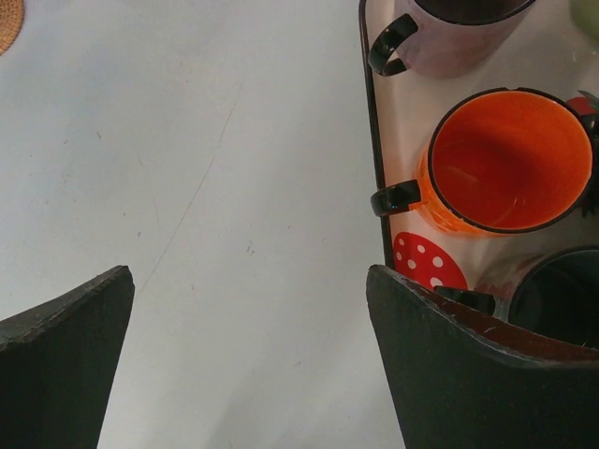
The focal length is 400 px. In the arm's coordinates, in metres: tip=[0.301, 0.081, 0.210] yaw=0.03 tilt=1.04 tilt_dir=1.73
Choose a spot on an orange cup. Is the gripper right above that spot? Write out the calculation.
Orange cup: at (499, 184)
Where the gripper would land: (298, 278)
Offset right in the picture ≈ 0.155 m
Offset up in the picture ≈ 0.070 m
Picture right, in the arm's axes = (cos(yaw), sin(yaw)) = (cos(0.03), sin(0.03)) = (1.000, 0.030)
Picture up, in the arm's axes = (-sin(yaw), cos(yaw)) = (-0.030, 1.000)
Move = offset right · picture right + offset up · picture up = 0.155 · (1.000, 0.030) + 0.070 · (-0.030, 1.000) = (0.153, 0.075) m
New position = tip + move = (0.301, 0.081) + (0.153, 0.075) = (0.454, 0.156) m
Distance to move = √(0.153² + 0.075²) = 0.170 m
Lined up (within 0.02 m)? 0.170 ≥ 0.02, so no
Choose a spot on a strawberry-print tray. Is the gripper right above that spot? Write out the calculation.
Strawberry-print tray: at (551, 60)
Where the gripper would land: (298, 278)
Offset right in the picture ≈ 0.201 m
Offset up in the picture ≈ 0.169 m
Picture right, in the arm's axes = (cos(yaw), sin(yaw)) = (cos(0.03), sin(0.03)) = (1.000, 0.030)
Picture up, in the arm's axes = (-sin(yaw), cos(yaw)) = (-0.030, 1.000)
Move = offset right · picture right + offset up · picture up = 0.201 · (1.000, 0.030) + 0.169 · (-0.030, 1.000) = (0.196, 0.175) m
New position = tip + move = (0.301, 0.081) + (0.196, 0.175) = (0.497, 0.256) m
Distance to move = √(0.196² + 0.175²) = 0.263 m
Lined up (within 0.02 m)? 0.263 ≥ 0.02, so no
